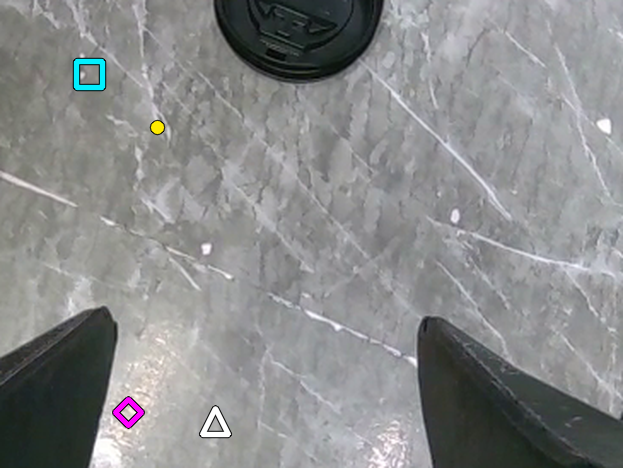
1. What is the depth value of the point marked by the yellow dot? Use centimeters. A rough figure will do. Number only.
38
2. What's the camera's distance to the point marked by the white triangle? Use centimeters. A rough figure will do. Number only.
36
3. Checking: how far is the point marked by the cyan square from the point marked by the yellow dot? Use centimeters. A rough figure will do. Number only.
5
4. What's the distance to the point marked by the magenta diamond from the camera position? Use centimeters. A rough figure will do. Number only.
36
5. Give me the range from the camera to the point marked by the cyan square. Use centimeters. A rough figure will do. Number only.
38
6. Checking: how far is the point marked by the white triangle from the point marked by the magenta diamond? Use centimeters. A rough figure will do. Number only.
5
